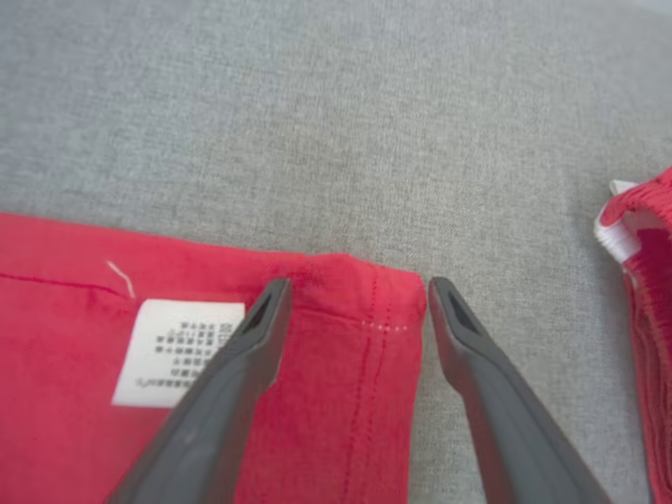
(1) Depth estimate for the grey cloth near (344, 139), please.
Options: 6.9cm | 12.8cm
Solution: 12.8cm
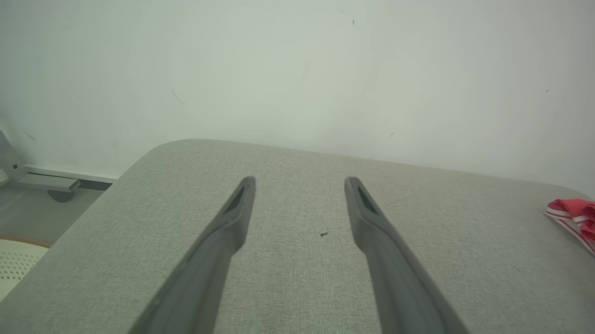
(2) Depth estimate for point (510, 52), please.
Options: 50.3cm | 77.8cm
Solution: 50.3cm
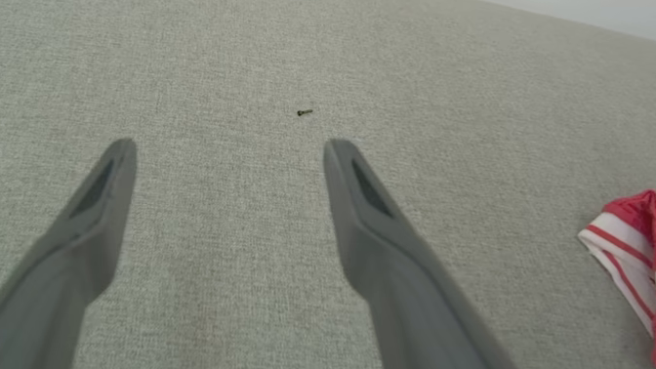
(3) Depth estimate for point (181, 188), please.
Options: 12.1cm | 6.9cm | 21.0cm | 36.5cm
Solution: 21.0cm
